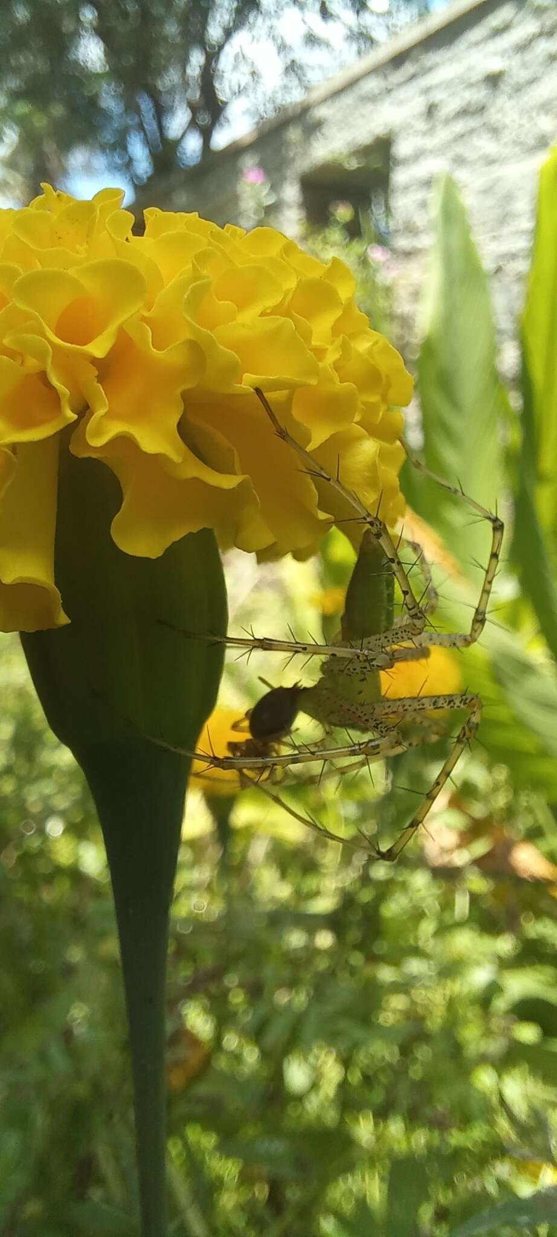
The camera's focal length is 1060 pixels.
Please work out how wide the green lynx spider is.
[A] 1.1 inches
[B] 1.7 inches
A
What's the distance from my viewpoint to the green lynx spider?
[A] 3.9 inches
[B] 2.0 inches
[C] 14.6 inches
[D] 7.6 inches
A
